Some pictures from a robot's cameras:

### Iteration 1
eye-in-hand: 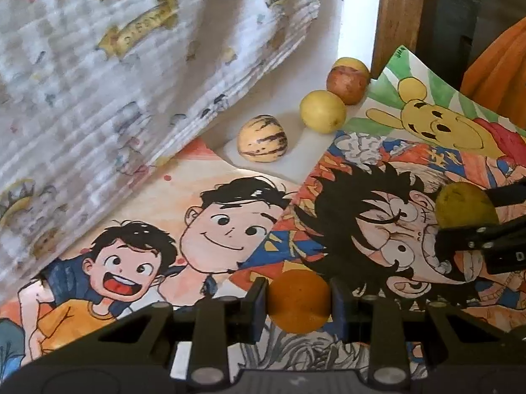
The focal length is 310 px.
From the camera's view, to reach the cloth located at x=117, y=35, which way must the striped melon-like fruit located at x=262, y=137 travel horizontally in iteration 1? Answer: left

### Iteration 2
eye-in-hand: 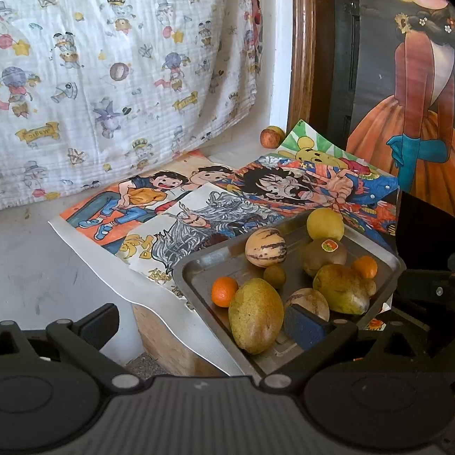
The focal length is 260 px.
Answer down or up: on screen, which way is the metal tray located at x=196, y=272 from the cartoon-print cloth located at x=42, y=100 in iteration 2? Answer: down
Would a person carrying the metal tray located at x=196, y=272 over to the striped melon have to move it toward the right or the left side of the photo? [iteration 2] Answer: right
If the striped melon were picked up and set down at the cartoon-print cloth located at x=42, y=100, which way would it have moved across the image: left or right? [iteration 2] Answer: left
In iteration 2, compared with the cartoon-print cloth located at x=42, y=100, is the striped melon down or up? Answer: down
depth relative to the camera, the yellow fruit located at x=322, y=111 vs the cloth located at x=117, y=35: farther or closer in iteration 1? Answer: farther
